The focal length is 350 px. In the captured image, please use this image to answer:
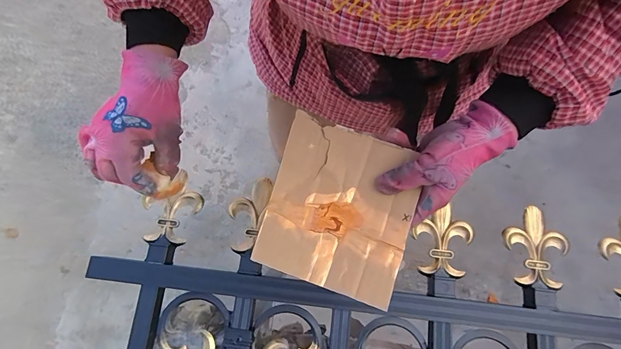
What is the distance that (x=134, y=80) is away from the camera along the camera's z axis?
1.087 feet

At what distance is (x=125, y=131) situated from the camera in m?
0.32

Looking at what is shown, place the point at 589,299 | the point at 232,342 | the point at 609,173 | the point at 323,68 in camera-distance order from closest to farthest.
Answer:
the point at 323,68, the point at 232,342, the point at 589,299, the point at 609,173

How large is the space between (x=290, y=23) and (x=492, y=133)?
256mm

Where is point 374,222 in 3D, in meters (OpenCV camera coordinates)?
(0.063, 0.047, 0.338)

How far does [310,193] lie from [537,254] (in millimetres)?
357

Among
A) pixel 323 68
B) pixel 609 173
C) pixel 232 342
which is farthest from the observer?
pixel 609 173

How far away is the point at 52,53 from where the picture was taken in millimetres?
1397

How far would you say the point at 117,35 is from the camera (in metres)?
1.47

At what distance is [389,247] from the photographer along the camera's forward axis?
1.076 feet

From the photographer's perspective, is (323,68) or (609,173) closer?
(323,68)

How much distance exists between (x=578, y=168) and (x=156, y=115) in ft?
4.80

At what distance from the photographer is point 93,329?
1.15 meters

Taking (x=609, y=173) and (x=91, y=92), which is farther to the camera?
(x=91, y=92)

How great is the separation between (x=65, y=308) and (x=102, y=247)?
221 millimetres

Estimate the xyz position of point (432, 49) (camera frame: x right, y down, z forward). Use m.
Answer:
(0.099, -0.102, 0.282)

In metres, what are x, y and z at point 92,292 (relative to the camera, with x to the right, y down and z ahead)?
(-0.745, 0.403, 1.183)

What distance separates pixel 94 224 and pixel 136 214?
0.14 metres

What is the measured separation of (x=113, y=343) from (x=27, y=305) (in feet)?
1.10

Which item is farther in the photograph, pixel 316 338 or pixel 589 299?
pixel 589 299

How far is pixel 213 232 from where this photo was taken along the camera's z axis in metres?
1.21

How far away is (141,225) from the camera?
125.5cm

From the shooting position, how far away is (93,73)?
4.587 ft
